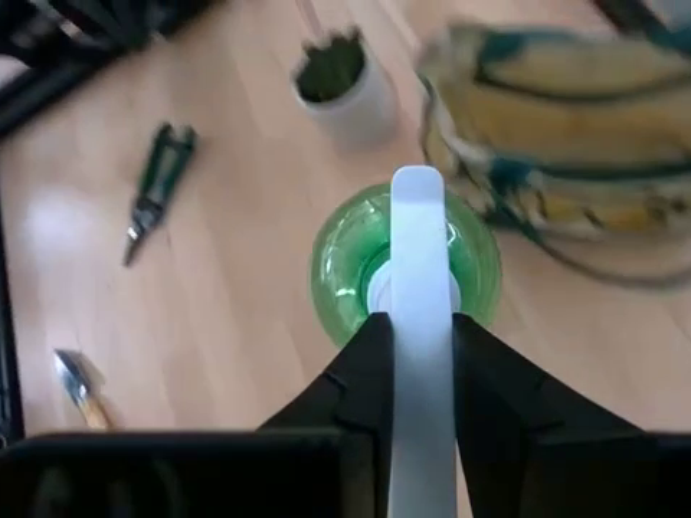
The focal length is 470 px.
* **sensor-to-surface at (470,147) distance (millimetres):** 247
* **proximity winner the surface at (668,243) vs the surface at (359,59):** surface at (668,243)
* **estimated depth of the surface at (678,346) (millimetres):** 310
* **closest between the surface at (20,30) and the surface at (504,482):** surface at (504,482)
